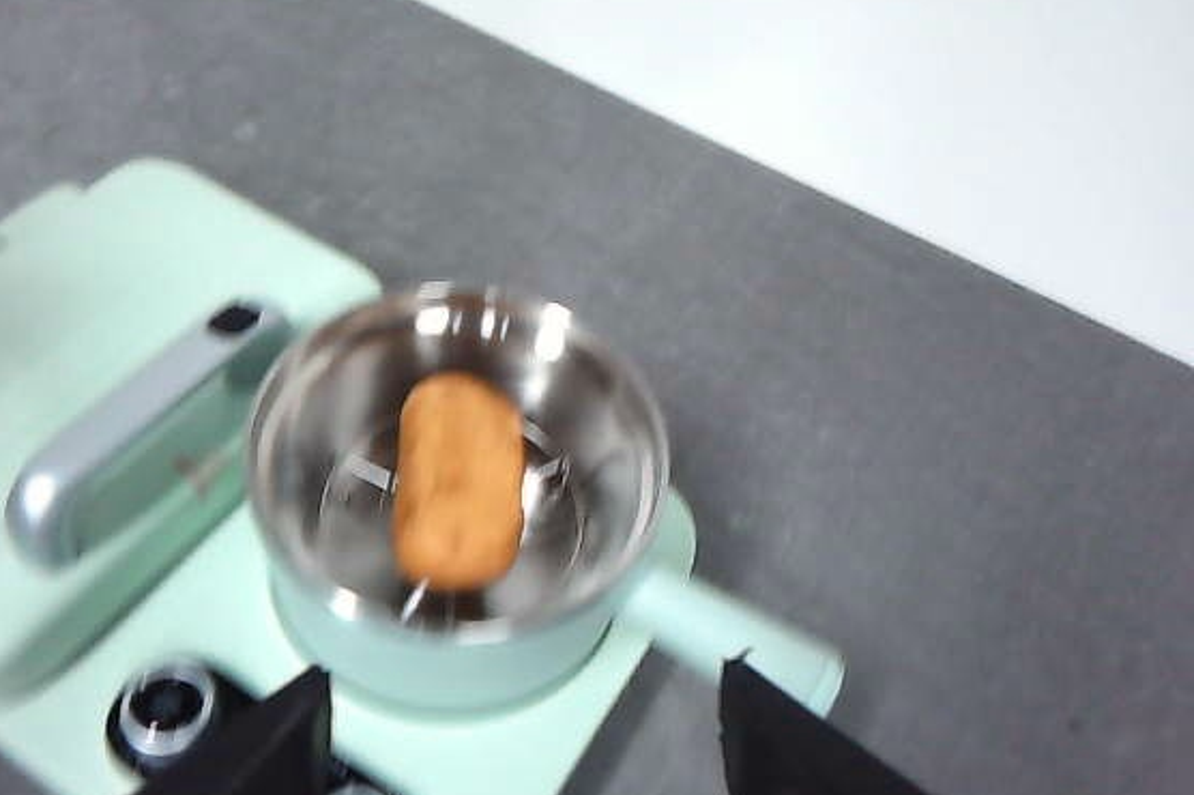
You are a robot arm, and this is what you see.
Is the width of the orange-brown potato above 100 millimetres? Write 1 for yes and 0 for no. 0
